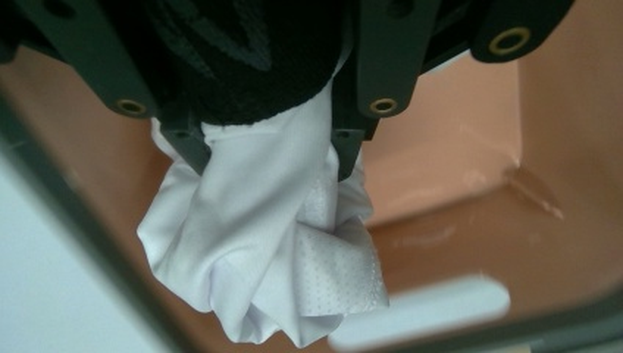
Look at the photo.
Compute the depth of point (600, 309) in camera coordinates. 12.1 cm
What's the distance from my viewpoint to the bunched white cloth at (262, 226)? 8.0 cm
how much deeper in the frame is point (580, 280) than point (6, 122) 4.2 cm
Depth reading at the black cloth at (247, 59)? 6.2 cm
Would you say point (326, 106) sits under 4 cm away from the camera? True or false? false
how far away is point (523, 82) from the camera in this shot 16.0 cm
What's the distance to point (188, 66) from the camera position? 6.4 cm
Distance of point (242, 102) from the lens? 7.1 cm
